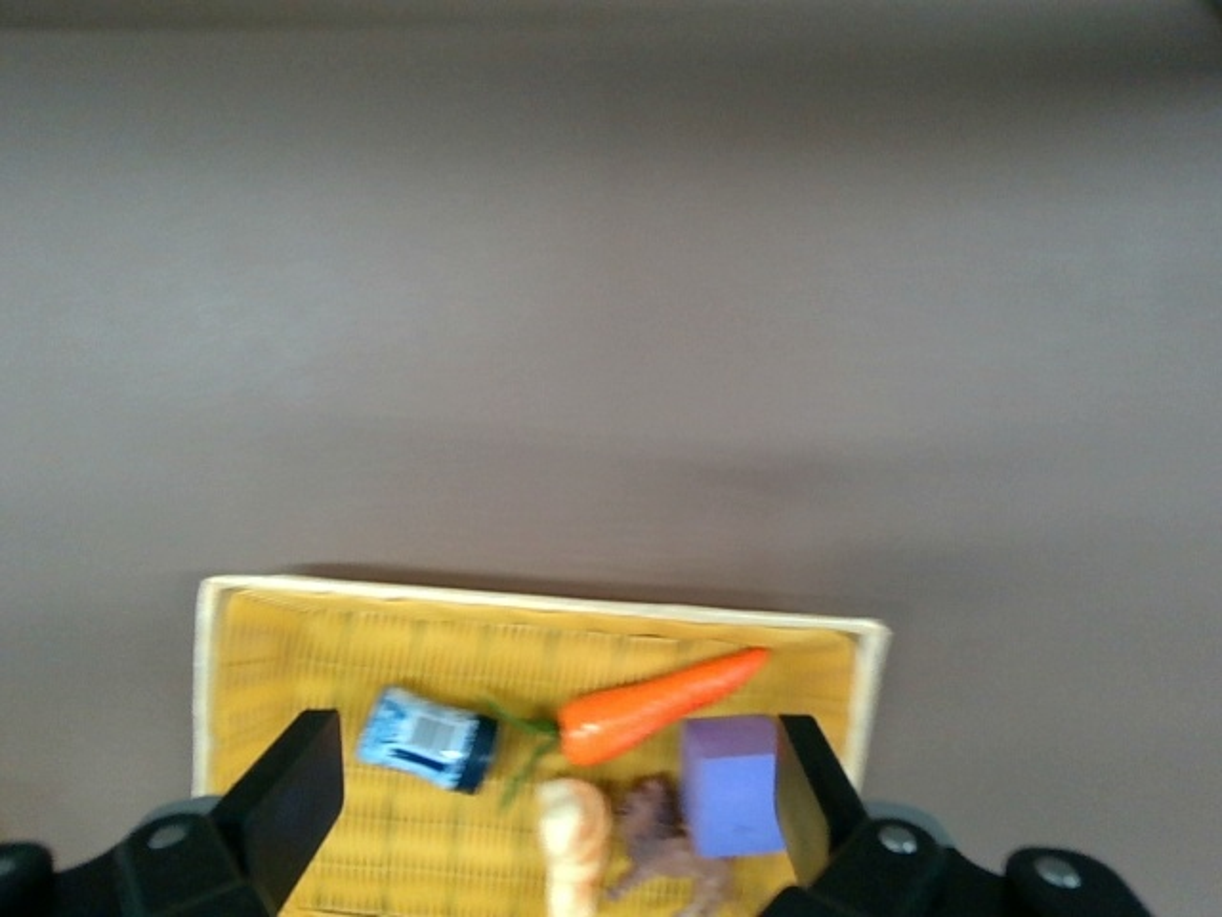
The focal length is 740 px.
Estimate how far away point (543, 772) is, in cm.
49.3
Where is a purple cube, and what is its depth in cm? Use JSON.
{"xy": [728, 749], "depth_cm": 44.9}
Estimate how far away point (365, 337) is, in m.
0.462
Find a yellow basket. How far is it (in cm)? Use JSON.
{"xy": [287, 644], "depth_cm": 46.4}
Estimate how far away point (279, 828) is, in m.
0.121
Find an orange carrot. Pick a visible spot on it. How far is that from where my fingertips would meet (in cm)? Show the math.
Where the fingertips would meet: at (567, 730), depth ~ 16.4 cm
Orange carrot: at (604, 725), depth ~ 45.8 cm
Ahead = object depth - fingertip depth = 45.8 - 16.4 = 29.4 cm
Right of the fingertips ~ 0.4 cm
Down from the fingertips ~ 10.4 cm
Total distance = sqrt(ahead**2 + right**2 + down**2) = sqrt(29.4**2 + 0.4**2 + 10.4**2) = 31.2 cm
